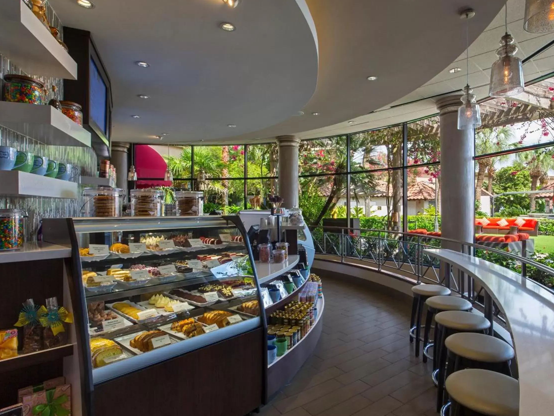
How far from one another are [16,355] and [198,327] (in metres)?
0.92

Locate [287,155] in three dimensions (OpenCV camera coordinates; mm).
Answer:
(292, -1325, 8605)

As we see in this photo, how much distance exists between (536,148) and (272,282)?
4.31m

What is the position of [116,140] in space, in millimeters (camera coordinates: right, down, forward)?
(-3669, -1561, 8368)

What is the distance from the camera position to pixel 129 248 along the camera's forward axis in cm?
219

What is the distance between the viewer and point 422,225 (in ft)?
23.5

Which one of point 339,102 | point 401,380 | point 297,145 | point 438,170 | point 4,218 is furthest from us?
point 297,145

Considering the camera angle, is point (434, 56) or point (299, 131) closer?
point (434, 56)

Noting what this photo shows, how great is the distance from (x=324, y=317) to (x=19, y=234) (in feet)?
12.4

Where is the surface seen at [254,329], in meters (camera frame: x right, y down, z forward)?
(-0.15, 0.87, 2.48)

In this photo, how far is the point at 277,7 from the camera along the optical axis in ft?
8.12

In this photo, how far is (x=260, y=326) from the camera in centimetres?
251

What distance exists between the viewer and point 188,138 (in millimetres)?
7987

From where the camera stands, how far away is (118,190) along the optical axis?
2275 millimetres

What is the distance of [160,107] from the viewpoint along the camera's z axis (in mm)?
5308

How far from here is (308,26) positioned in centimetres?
272

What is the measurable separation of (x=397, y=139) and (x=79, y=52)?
20.7 ft

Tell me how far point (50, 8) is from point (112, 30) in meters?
0.41

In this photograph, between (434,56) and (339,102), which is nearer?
(434,56)

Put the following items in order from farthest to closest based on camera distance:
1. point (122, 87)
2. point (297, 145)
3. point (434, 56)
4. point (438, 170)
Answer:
point (297, 145), point (438, 170), point (122, 87), point (434, 56)

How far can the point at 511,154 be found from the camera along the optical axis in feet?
16.5

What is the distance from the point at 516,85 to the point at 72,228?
2.74m
